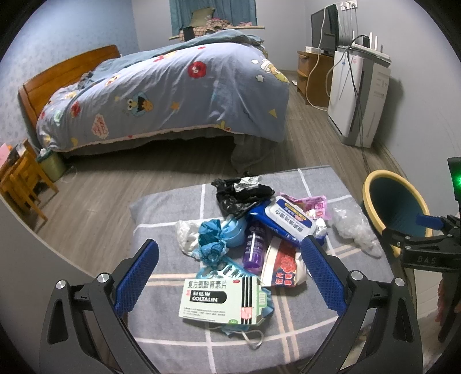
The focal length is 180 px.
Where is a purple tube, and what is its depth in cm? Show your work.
Pixel: (253, 247)
Endpoints: (245, 246), (265, 250)
Apparent size = sqrt((265 - 245)^2 + (250 - 246)^2) = 20 px
Physical size ≈ 3.5 cm
Depth = focal length * physical size / apparent size = 180 * 3.5 / 20 = 31.5 cm
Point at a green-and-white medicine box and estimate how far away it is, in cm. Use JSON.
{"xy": [220, 299], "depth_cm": 21.8}
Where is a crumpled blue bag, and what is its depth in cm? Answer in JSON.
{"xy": [215, 239], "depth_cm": 28.4}
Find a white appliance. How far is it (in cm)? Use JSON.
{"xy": [344, 91], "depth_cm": 78.9}
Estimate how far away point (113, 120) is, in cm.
73.6
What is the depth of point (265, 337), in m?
0.200
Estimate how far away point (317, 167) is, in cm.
44.2
